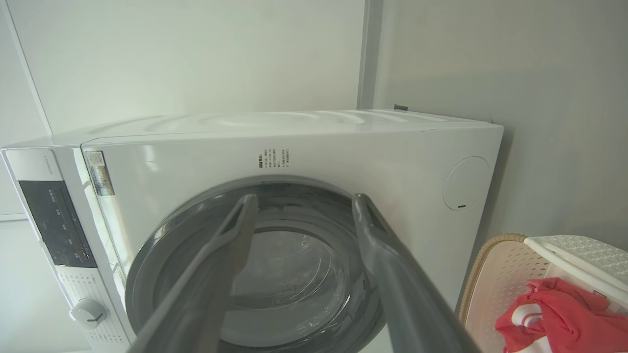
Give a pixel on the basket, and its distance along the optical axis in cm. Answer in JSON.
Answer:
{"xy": [506, 274], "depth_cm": 35.1}

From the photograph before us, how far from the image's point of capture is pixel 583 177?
329 millimetres

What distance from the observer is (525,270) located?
343mm

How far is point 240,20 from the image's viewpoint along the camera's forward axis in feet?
2.396

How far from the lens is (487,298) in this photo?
37.0cm
